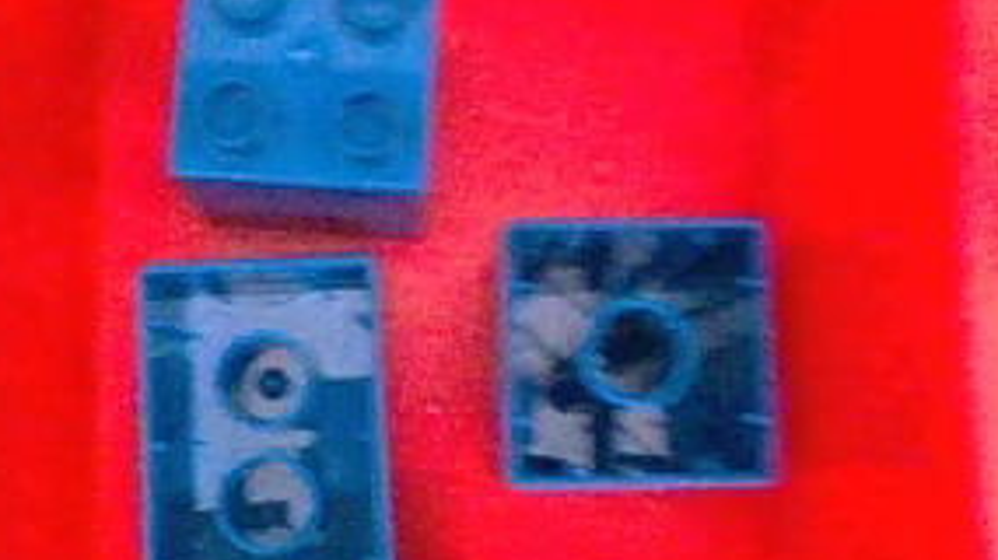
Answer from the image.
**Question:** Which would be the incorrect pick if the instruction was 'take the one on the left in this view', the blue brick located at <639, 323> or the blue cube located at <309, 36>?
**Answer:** The blue brick.

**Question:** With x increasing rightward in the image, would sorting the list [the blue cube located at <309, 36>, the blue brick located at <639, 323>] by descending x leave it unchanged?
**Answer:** No.

